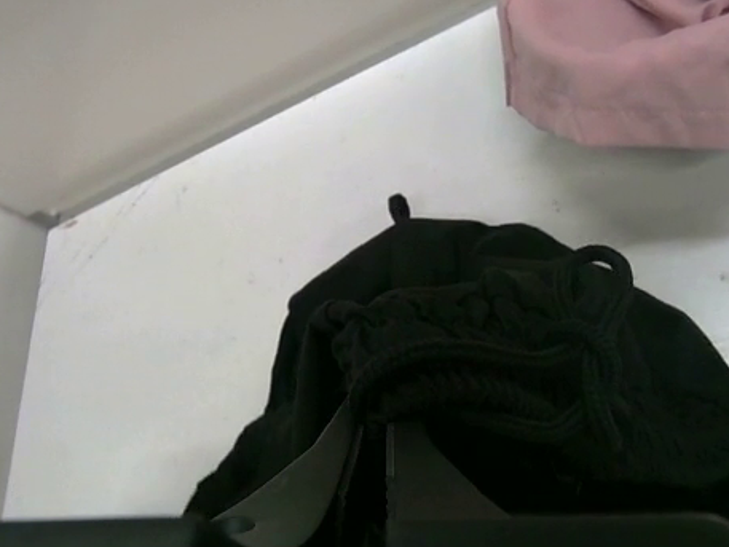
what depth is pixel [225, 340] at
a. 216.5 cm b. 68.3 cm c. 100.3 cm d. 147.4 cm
b. 68.3 cm

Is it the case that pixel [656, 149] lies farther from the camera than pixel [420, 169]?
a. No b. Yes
a. No

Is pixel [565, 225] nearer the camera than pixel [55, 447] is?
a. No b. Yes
b. Yes

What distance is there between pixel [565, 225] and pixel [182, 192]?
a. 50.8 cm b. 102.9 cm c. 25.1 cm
a. 50.8 cm

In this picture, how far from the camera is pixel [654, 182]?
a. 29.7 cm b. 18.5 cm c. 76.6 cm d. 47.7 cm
d. 47.7 cm

